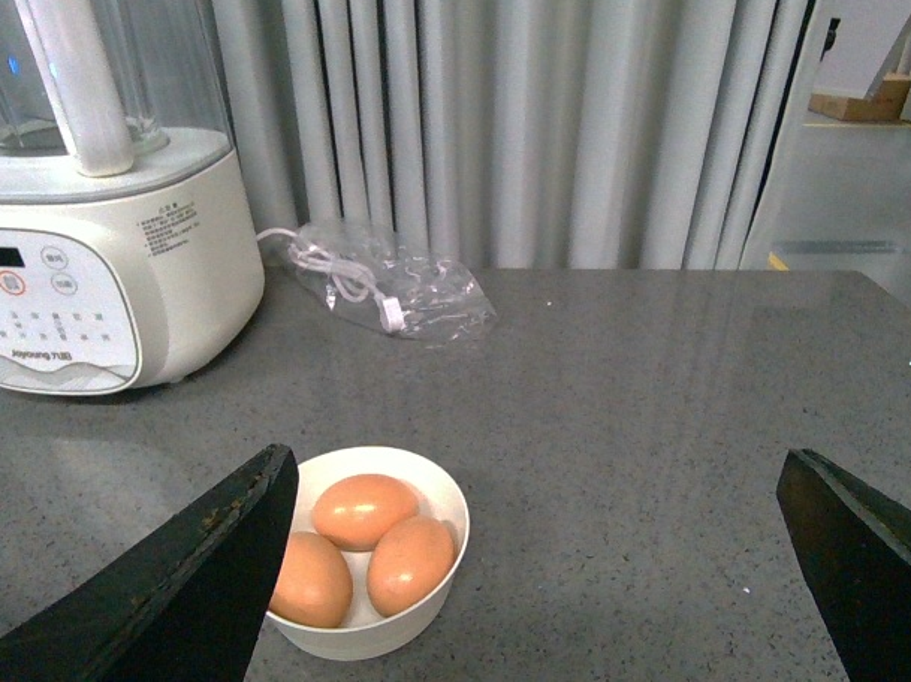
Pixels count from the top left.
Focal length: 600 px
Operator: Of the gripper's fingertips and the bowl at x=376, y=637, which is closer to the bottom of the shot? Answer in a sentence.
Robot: The bowl at x=376, y=637 is closer to the bottom edge than the gripper's fingertips.
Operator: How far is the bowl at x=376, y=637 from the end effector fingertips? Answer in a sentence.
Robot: I'd put it at 8.5 inches.
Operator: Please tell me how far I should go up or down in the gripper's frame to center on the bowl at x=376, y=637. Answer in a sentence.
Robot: It's 7.4 inches down.
